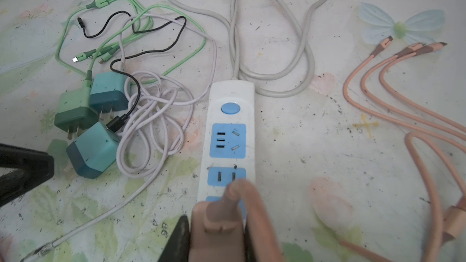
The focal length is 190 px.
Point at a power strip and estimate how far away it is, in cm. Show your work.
Position in the image: (229, 139)
Edge pixels: (204, 139), (254, 144)
Apparent span = √((254 - 204)² + (144 - 139)²) = 50 px
True span ≈ 4.9 cm
Distance from the camera = focal length × true span / apparent span = 190 × 4.9 / 50 = 18.6 cm
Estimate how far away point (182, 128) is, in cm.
23.1
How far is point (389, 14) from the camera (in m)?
0.28
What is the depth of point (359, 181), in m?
0.18
